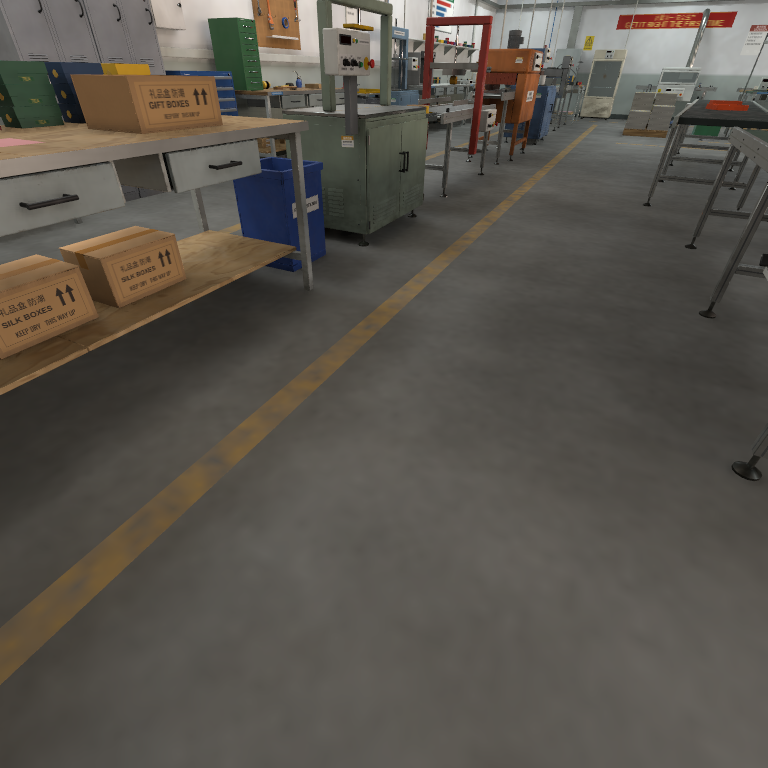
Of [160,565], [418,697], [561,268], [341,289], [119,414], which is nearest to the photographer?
[418,697]

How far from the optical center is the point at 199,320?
6.823 feet

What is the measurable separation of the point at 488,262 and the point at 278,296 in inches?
53.44

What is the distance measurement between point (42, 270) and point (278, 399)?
895 millimetres

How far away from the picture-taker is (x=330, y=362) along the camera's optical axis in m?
1.794

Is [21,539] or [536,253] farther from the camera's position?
[536,253]

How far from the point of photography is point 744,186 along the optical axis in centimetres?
363.3

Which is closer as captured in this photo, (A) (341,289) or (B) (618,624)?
(B) (618,624)

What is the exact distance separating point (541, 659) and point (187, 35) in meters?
6.027

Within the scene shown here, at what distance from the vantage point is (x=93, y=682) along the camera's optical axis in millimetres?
848

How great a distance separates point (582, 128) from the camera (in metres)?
10.030

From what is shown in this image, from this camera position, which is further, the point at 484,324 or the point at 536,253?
the point at 536,253

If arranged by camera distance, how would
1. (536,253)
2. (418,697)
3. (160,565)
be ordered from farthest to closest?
(536,253), (160,565), (418,697)

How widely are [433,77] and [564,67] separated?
9.027 ft

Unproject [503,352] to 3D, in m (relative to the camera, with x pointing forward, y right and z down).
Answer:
(1.879, 0.520, -0.137)

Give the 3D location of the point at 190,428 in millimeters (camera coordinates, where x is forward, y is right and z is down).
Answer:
(1453, -650, 150)

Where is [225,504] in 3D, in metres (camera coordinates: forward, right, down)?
(1.200, -0.440, 0.335)

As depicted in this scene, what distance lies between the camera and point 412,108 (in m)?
3.035

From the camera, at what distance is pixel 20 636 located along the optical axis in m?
0.914

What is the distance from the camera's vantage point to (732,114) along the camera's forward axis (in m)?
3.896

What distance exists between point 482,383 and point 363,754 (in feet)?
3.968

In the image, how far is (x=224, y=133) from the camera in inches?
61.45

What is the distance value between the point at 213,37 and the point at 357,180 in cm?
349.2
